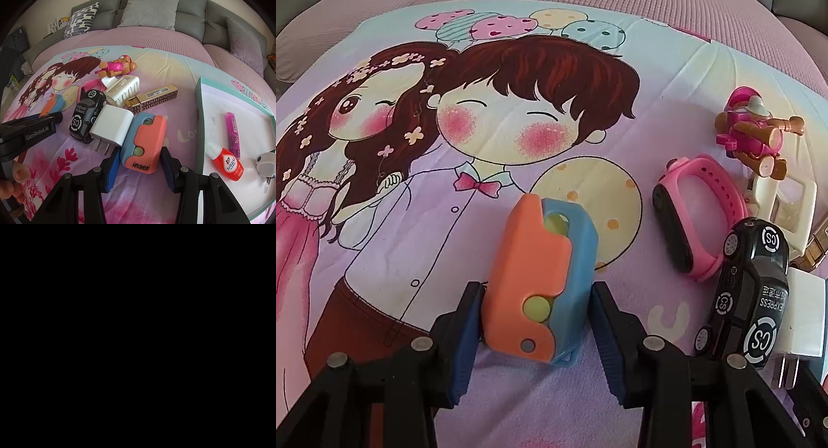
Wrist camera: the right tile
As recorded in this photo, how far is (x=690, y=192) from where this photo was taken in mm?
147

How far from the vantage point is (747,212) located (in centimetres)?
12.7

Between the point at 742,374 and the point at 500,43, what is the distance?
10.33 inches

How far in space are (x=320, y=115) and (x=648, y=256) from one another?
0.273 metres

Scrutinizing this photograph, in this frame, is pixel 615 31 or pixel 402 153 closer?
pixel 402 153

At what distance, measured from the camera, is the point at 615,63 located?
19.6cm

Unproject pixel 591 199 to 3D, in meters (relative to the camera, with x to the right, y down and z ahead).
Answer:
(0.020, -0.013, 0.147)

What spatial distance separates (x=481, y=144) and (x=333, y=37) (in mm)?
645

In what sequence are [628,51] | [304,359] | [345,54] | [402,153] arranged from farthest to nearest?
[345,54]
[628,51]
[402,153]
[304,359]

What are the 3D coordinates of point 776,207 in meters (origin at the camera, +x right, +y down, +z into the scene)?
(0.132, -0.008, 0.131)

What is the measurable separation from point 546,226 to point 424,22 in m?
0.293

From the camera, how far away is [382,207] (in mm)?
144

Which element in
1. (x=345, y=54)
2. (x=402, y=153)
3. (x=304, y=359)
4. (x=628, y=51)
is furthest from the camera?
(x=345, y=54)

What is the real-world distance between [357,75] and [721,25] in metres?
0.444

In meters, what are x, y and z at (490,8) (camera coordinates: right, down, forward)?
(-0.066, -0.248, 0.258)

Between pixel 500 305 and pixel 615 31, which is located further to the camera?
pixel 615 31

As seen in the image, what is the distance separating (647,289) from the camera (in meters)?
0.126

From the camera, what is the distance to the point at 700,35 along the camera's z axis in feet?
0.805

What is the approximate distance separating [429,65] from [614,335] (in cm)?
22.9

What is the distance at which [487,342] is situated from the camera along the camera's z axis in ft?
0.327

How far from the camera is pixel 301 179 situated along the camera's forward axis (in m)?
0.152

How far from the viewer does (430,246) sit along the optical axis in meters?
0.135

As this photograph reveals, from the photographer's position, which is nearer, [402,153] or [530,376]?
[530,376]
